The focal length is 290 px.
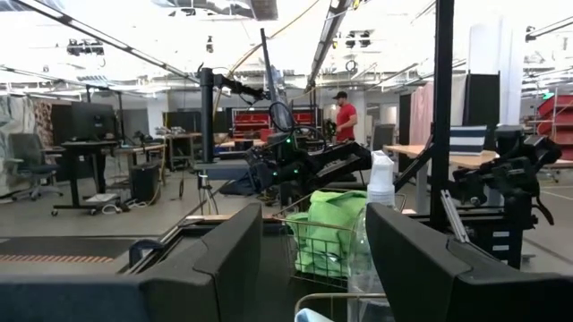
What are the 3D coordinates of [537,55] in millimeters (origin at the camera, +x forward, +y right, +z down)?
(4849, 4200, -1827)

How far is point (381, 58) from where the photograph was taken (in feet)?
17.875

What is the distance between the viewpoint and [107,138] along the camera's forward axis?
4360mm

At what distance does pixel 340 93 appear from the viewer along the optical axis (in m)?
5.449

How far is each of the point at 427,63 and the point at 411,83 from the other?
0.432 metres

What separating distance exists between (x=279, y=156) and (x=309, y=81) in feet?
16.557

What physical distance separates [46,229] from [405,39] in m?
6.221

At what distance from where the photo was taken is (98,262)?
266.8cm

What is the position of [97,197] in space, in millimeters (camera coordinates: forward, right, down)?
(4533, -3024, 525)

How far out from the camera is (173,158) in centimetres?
588.2

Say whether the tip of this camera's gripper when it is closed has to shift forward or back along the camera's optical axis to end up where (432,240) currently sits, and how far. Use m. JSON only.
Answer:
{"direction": "back", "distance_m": 0.036}

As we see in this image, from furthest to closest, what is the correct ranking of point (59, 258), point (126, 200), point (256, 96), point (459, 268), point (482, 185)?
point (126, 200), point (59, 258), point (256, 96), point (482, 185), point (459, 268)

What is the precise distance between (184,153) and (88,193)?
1.887 metres

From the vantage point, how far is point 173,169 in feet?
19.916

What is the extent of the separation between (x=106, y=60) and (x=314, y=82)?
4018mm

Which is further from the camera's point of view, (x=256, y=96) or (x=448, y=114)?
(x=256, y=96)

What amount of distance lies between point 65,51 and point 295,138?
646.8cm

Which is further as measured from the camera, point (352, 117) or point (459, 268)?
point (352, 117)

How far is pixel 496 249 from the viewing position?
32.18 inches

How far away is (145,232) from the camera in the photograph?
3435mm

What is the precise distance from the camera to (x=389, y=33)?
17.446ft

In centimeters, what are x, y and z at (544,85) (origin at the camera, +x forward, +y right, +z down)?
(497.6, 443.6, -136.3)

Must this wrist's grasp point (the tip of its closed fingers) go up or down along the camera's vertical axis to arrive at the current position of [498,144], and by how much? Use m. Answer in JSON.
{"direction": "up", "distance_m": 0.071}

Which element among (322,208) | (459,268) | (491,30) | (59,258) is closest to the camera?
(459,268)

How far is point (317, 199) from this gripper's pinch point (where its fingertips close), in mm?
417

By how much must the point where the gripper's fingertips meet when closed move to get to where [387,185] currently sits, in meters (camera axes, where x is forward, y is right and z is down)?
(0.231, 0.105, 0.006)

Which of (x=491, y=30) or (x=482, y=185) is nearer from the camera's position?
(x=482, y=185)
